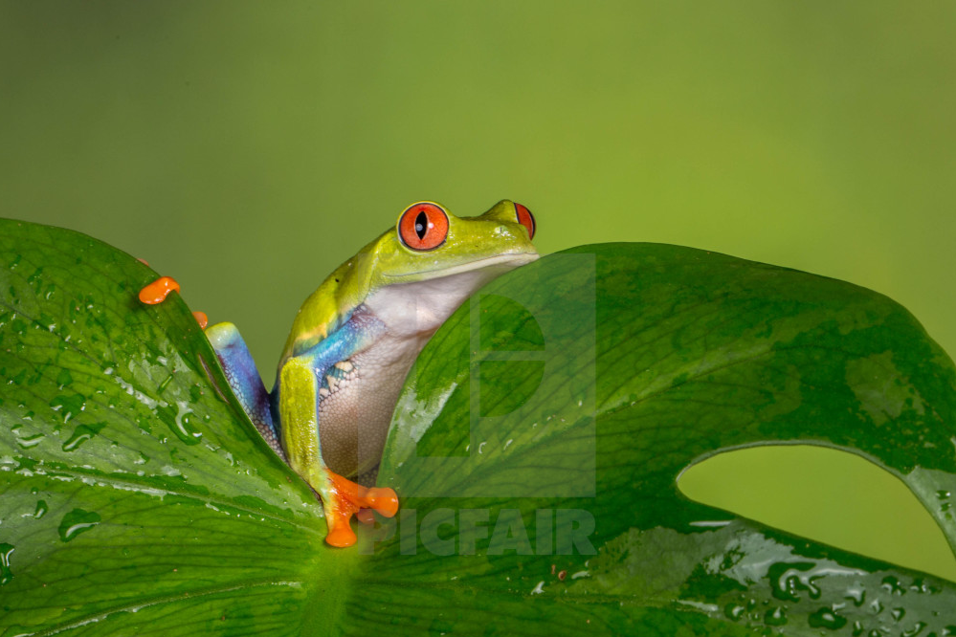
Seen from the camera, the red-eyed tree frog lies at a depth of 5 inches.
